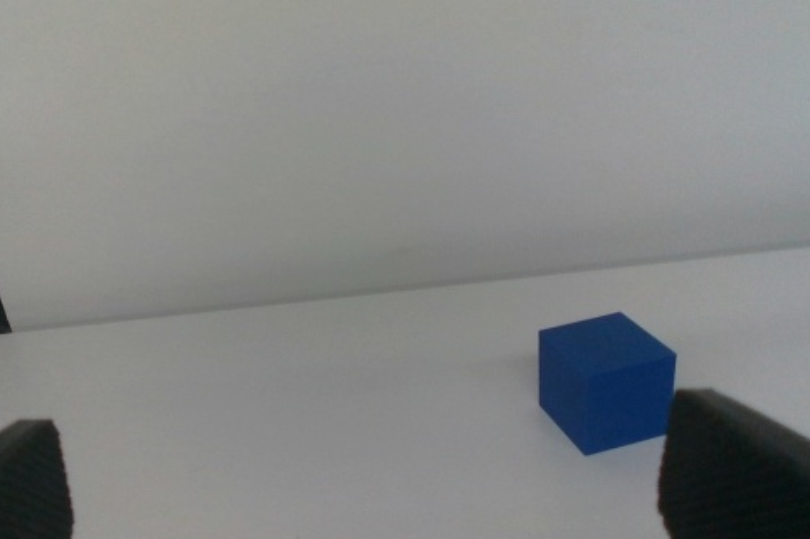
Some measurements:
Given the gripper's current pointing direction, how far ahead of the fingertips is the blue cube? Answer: around 23.7 centimeters
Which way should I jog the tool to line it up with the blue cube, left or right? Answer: right
